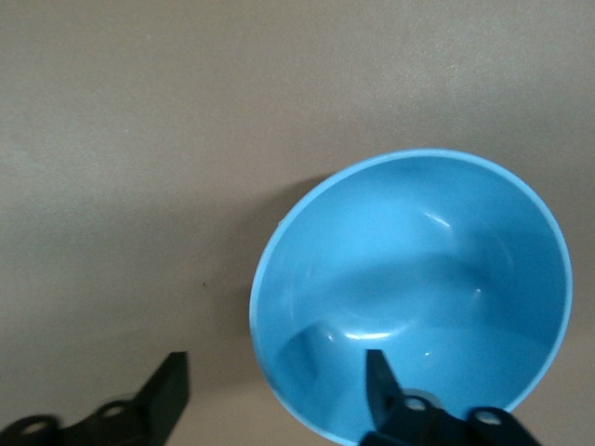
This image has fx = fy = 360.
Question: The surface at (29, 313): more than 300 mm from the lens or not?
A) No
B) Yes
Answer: A)

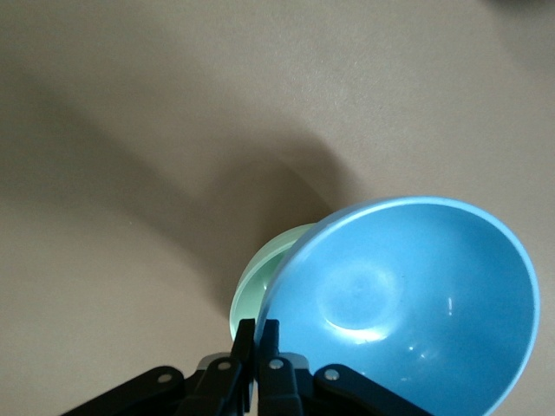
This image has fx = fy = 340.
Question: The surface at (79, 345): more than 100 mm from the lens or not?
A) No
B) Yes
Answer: B)

